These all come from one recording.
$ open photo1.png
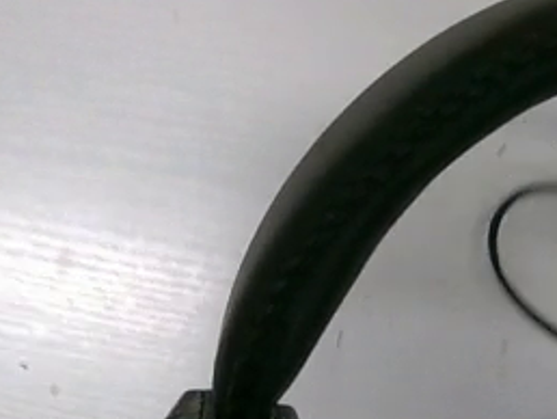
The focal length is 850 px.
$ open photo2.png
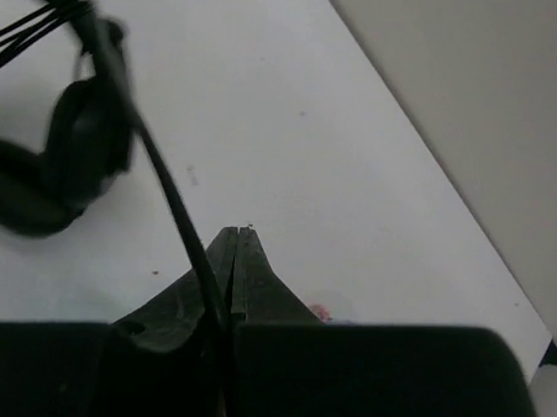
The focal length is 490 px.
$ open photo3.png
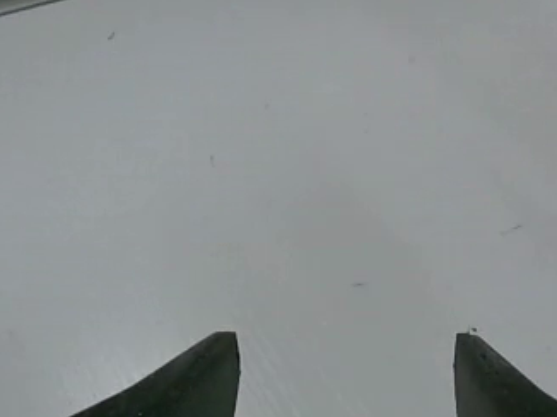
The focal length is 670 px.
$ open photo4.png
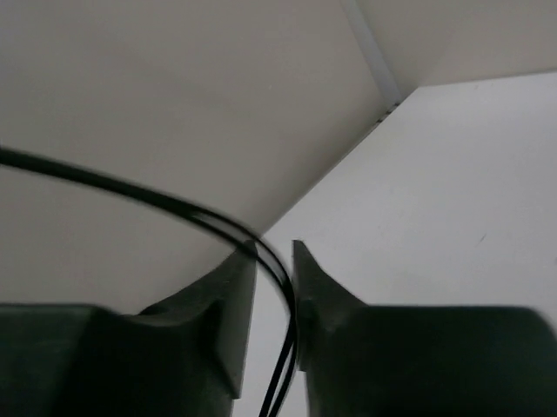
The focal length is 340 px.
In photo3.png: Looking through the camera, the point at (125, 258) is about 36 centimetres away.
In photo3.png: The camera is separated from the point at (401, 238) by 38 centimetres.
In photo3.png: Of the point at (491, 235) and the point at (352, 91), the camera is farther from the point at (352, 91).
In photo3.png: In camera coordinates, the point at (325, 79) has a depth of 46 centimetres.
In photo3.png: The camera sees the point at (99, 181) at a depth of 40 centimetres.
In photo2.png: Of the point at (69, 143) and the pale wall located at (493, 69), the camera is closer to the point at (69, 143).
